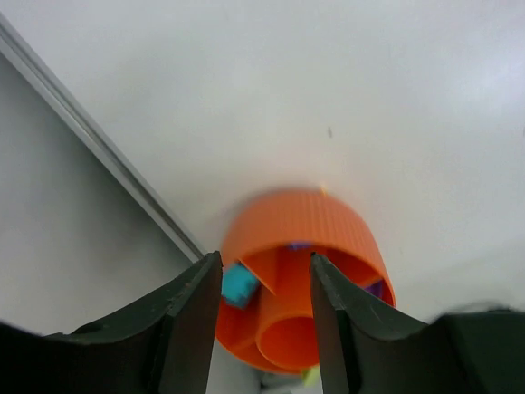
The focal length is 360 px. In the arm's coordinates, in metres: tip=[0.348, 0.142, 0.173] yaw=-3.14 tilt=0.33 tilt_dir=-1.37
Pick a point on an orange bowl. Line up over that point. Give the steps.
Orange bowl: pixel (304, 217)
Spot straight below the gripper: (284, 134)
Offset right in the picture ≈ 0.018 m
Offset up in the picture ≈ -0.038 m
Picture right, in the arm's axes = (cos(yaw), sin(yaw)) = (cos(-3.14), sin(-3.14)) = (-1.000, -0.002)
Picture up, in the arm's axes = (-sin(yaw), cos(yaw)) = (0.002, -1.000)
Move = offset right × picture right + offset up × picture up = 0.018 × (-1.000, -0.002) + (-0.038) × (0.002, -1.000) = (-0.018, 0.038) m
Goal = tip + move = (0.348, 0.142) + (-0.018, 0.038) = (0.330, 0.180) m
Distance to move = √((-0.018)² + 0.038²) = 0.042 m
Already lined up (within 0.02 m)? 0.042 ≥ 0.02, so no
